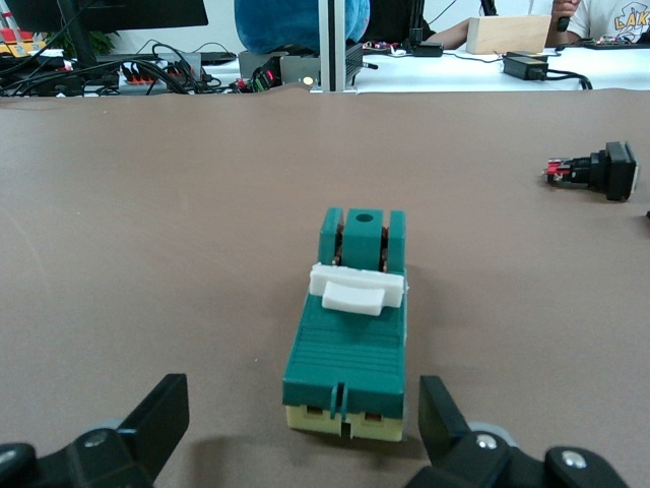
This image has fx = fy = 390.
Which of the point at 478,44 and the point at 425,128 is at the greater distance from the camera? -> the point at 478,44
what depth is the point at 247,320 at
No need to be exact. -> 207mm
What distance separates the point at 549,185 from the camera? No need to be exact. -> 339mm
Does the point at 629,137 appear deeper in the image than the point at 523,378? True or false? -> true
